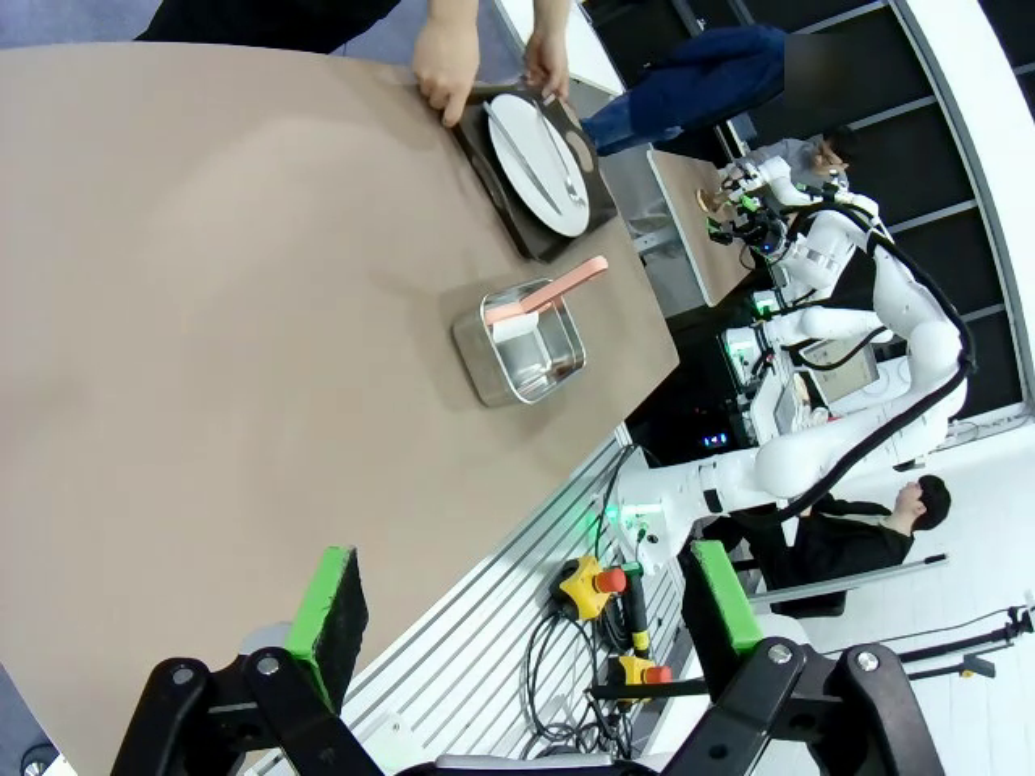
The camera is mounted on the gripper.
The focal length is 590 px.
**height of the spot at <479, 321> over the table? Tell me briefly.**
Its height is 5cm.

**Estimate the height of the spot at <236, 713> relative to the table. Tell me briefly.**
It's 30cm up.

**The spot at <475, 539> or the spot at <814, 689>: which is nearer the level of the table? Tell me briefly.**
It's the spot at <475, 539>.

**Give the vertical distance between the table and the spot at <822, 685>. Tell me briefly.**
It's 39cm up.

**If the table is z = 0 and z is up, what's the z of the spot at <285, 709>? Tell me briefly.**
Its height is 31cm.

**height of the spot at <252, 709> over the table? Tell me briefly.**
It's 30cm up.

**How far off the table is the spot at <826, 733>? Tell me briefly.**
It's 39cm up.

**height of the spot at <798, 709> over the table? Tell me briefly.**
Its height is 38cm.

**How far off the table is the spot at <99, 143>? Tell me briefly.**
It's 0cm up.

